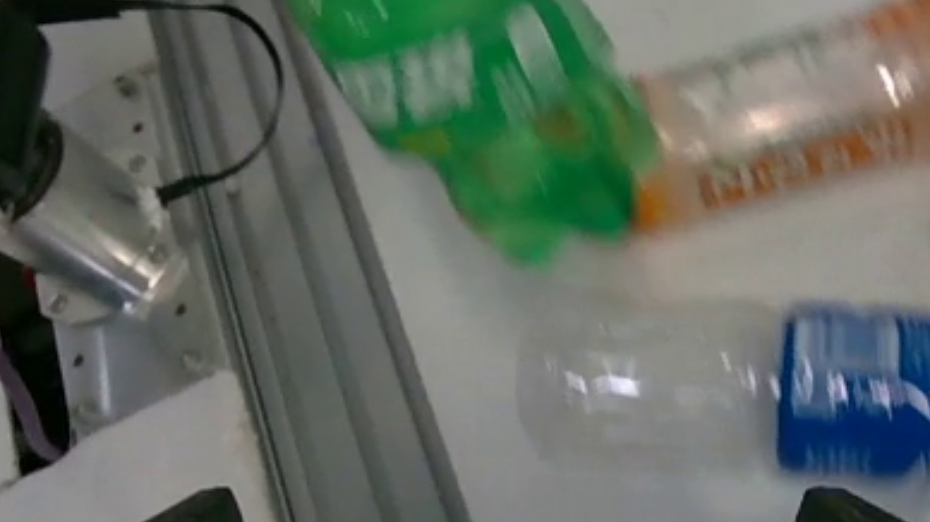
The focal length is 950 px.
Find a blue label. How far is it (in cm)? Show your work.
Location: (885, 386)
Edges: (882, 478), (892, 311)
Apparent size = √((892 − 882)² + (478 − 311)²) = 167 px
True size ≈ 5.8 cm
Depth = focal length × true size ÷ apparent size = 950 × 5.8 ÷ 167 = 33.0 cm
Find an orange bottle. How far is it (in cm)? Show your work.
Location: (890, 85)
Edges: (847, 18), (894, 161)
Apparent size = √((894 − 847)² + (161 − 18)²) = 151 px
True size ≈ 5.9 cm
Depth = focal length × true size ÷ apparent size = 950 × 5.9 ÷ 151 = 37.1 cm
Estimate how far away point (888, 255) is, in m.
0.38
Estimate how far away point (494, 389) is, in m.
0.41
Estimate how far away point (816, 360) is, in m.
0.32
